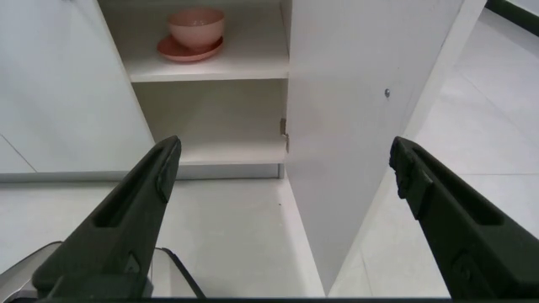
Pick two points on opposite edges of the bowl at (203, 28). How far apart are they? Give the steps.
Physical span ≈ 12.8 cm
Opposite edges: (169, 28), (223, 28)
Span in the image = 223 − 169 = 54 px
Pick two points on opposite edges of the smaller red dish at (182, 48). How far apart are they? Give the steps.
Physical span ≈ 16.0 cm
Opposite edges: (157, 48), (219, 50)
Span in the image = √((219 − 157)² + (50 − 48)²) = 62 px
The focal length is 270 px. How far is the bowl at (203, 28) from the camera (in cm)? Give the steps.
Depth = focal length × physical span / span in the image = 270 × 12.8 / 54 = 64.0 cm
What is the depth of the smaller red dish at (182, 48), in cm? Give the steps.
Depth = focal length × physical span / span in the image = 270 × 16.0 / 62 = 69.7 cm
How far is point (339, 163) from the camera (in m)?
0.415
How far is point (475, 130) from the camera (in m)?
1.116
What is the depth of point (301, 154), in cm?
62.3
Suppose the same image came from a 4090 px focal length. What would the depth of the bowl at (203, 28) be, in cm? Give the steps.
Depth = focal length × physical span / span in the image = 4090 × 12.8 / 54 = 969.5 cm
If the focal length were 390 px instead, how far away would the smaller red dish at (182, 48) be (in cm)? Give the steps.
Depth = focal length × physical span / span in the image = 390 × 16.0 / 62 = 100.6 cm
